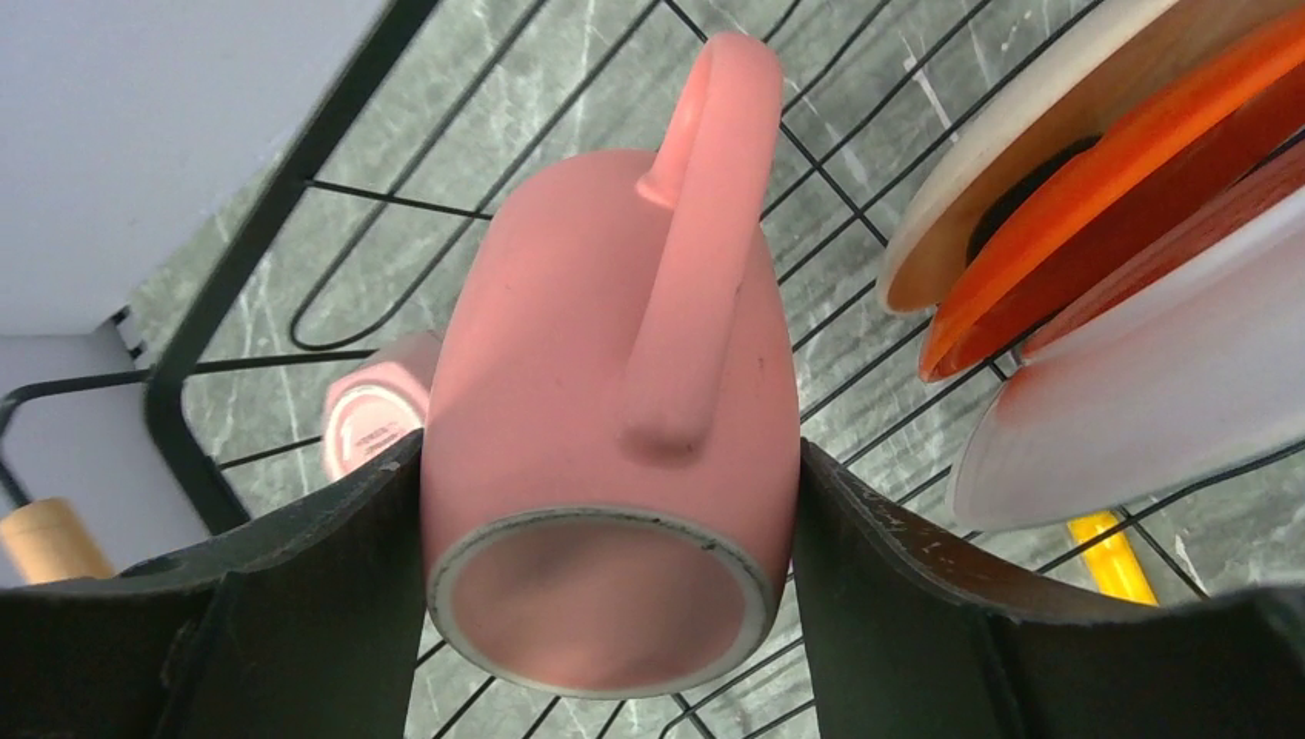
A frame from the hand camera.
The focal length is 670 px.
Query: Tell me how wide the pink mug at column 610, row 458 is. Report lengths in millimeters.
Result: About 63 mm.
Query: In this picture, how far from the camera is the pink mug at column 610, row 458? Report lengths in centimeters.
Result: About 9.7 cm.
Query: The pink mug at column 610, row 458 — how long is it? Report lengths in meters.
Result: About 0.108 m.
